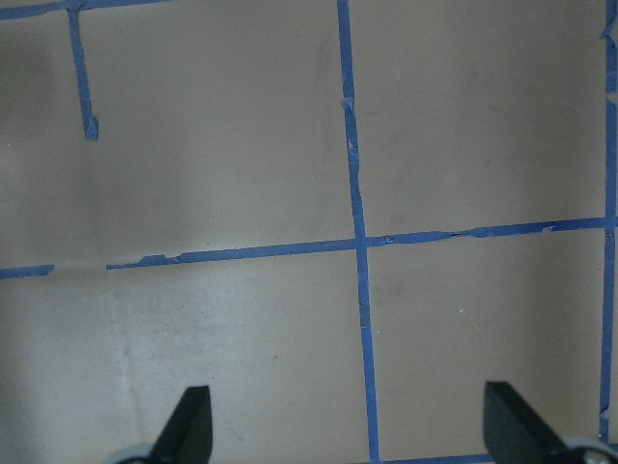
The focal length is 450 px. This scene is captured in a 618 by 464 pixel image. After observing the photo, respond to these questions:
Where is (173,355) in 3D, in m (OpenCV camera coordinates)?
(-0.143, 0.128, 0.452)

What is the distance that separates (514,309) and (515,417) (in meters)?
0.347

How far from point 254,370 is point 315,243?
146mm

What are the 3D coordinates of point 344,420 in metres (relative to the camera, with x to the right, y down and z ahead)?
(0.030, 0.197, 0.461)

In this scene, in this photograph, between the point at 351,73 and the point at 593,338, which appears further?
the point at 593,338

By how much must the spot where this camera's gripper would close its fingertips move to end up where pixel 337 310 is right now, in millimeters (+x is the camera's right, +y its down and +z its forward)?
(12, 21, 282)

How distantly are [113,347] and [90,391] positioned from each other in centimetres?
5.6

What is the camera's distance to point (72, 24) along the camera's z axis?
1.315 ft

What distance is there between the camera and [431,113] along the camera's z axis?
40.9 cm

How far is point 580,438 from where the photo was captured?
1.512 ft

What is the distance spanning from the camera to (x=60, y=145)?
1.374ft

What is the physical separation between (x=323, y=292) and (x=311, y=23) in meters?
0.249

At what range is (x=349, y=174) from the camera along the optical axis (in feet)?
1.376

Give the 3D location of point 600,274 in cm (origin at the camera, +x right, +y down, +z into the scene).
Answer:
(27.7, 4.4, 43.2)

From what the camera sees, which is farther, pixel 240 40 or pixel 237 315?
pixel 237 315

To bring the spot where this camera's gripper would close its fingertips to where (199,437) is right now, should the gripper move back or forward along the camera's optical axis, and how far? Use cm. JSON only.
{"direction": "back", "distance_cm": 2.9}

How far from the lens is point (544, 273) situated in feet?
1.418

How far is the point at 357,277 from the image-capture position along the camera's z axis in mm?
436

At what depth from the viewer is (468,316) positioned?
44.1 centimetres

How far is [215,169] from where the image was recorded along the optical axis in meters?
0.420

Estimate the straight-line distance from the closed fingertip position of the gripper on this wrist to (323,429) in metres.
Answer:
0.338

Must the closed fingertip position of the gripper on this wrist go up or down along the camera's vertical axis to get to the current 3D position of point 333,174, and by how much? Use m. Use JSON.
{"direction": "up", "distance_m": 0.111}

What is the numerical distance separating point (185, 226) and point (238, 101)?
128 mm

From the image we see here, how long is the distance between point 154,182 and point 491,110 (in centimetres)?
32.0

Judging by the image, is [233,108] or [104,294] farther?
[104,294]
